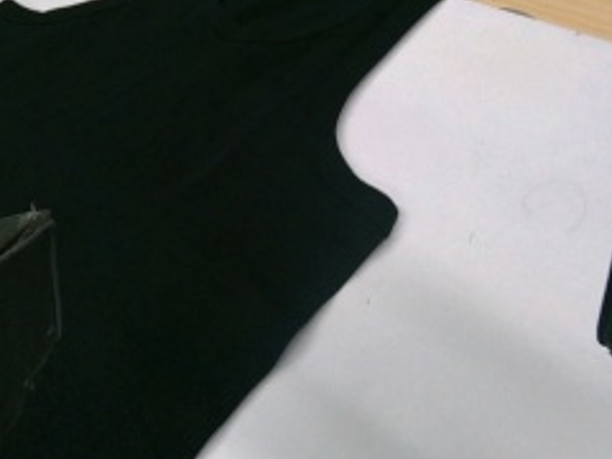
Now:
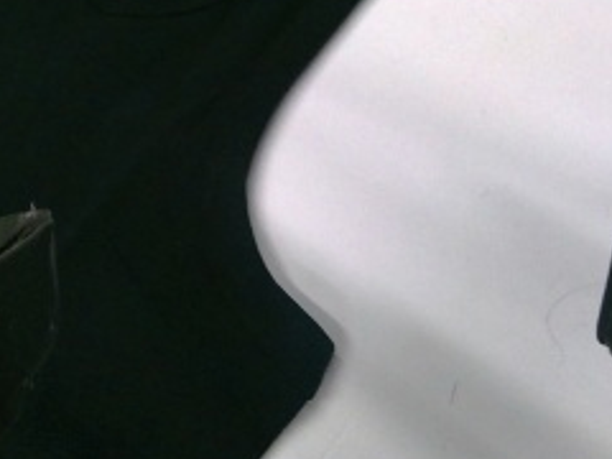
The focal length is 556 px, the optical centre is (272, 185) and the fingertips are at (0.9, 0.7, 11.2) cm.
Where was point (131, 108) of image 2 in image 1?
[252, 92]
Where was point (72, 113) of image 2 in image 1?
[211, 95]
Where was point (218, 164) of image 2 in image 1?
[315, 121]
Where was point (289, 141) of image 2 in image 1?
[359, 113]
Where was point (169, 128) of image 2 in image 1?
[281, 103]
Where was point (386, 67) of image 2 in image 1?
[417, 78]
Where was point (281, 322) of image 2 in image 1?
[363, 196]
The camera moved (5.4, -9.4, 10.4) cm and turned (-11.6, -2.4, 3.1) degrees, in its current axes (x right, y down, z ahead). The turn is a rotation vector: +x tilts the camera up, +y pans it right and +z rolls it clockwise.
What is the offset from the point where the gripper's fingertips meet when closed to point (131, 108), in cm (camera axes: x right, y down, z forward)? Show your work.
Match in image 1: (252, 92)
Lens distortion: small
With the camera's turn undone = (252, 92) rotated by (11.6, 2.4, -3.1) degrees = (266, -29)
Parallax in y = -29 - 108 = -137 px
Pixels from centre = -29 - 185 = -214 px
Depth = (focal length × move down - pixels from centre × move ahead) / parallax = (556 × (-9.4) - (-214) × 10.4) / (-137) = (-5226.4 - (-2225.6)) / (-137) = -3000.8 / (-137) = 21.9 cm
Right of the camera = (x - centre x) × depth / focal length = (131 - 272) × 21.9 / 556 = -5.6 cm
Down from the camera = (y - centre y) × depth / focal length = (108 - 185) × 21.9 / 556 = -3.0 cm
From the fingertips = (right, down, depth) - fingertips = (-5.6, -3.0, 21.9) - (0.9, 0.7, 11.2) = (-6.5, -3.7, 10.7) cm
Between the fingers? no
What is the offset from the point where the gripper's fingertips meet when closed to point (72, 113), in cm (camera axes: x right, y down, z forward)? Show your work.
Match in image 1: (211, 95)
Lens distortion: small
With the camera's turn undone = (211, 95) rotated by (11.6, 2.4, -3.1) degrees = (224, -22)
Parallax in x = 224 - 72 = 152 px
Pixels from centre = 224 - 272 = -48 px
Depth = (focal length × move right - pixels from centre × move ahead) / parallax = (556 × 5.4 - (-48) × 10.4) / 152 = (3002.4 - (-499.2)) / 152 = 3501.6 / 152 = 23.0 cm
Right of the camera = (x - centre x) × depth / focal length = (72 - 272) × 23.0 / 556 = -8.3 cm
Down from the camera = (y - centre y) × depth / focal length = (113 - 185) × 23.0 / 556 = -3.0 cm
From the fingertips = (right, down, depth) - fingertips = (-8.3, -3.0, 23.0) - (0.9, 0.7, 11.2) = (-9.2, -3.7, 11.8) cm
Between the fingers? no
